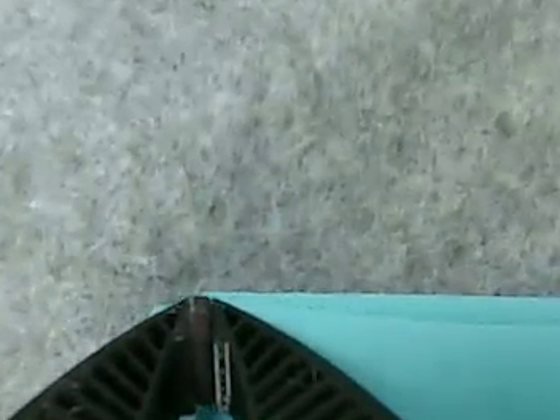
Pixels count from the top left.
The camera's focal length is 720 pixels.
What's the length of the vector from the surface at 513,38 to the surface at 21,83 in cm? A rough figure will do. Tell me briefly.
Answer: Roughly 9 centimetres.
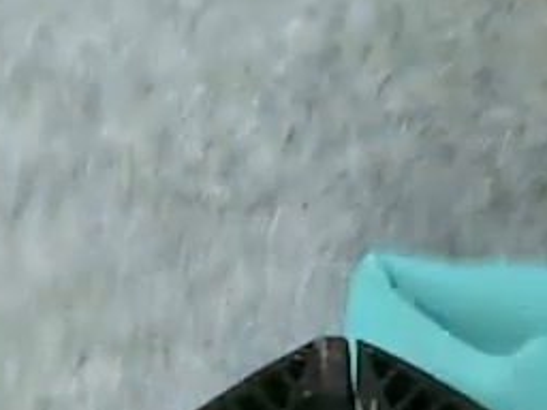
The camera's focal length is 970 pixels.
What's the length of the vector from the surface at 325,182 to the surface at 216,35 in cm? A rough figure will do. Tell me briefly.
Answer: Roughly 3 centimetres.
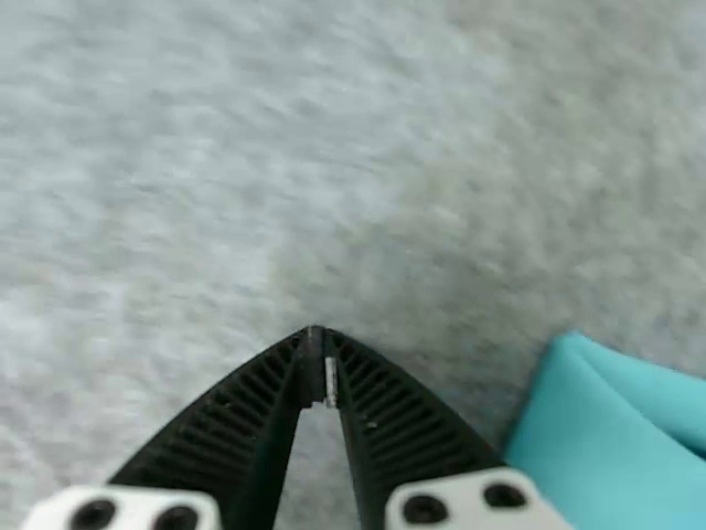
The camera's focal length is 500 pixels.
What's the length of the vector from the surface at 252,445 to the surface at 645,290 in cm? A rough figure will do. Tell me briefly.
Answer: Roughly 10 centimetres.
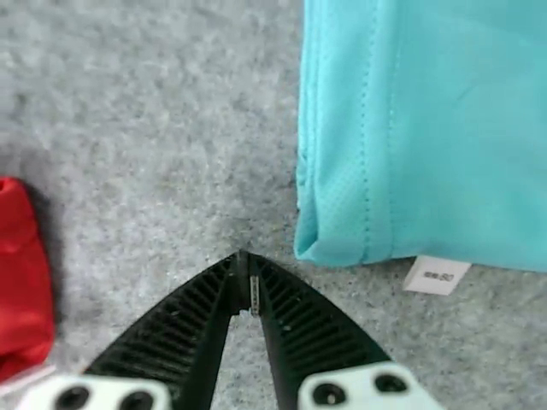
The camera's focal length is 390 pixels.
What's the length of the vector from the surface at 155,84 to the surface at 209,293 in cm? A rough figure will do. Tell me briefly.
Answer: Roughly 6 centimetres.
